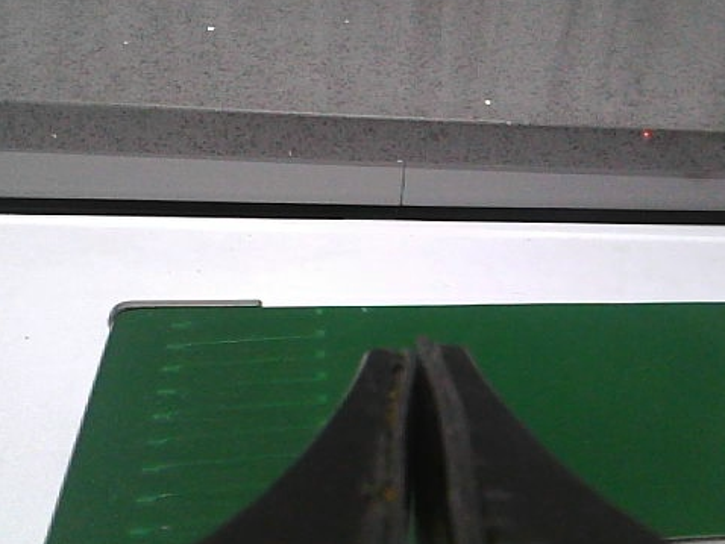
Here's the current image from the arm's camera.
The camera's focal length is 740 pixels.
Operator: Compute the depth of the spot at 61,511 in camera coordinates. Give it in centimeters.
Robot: 32.4 cm or so.
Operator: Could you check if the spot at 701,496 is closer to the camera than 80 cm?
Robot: Yes
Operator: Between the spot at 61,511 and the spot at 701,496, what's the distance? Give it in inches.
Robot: My estimate is 10.9 in.
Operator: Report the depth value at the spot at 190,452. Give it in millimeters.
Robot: Estimated at 348 mm.
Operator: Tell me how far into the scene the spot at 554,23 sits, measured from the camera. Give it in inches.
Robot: Roughly 28.9 in from the viewpoint.
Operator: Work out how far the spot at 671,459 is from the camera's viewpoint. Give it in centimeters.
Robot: About 35.3 cm from the camera.
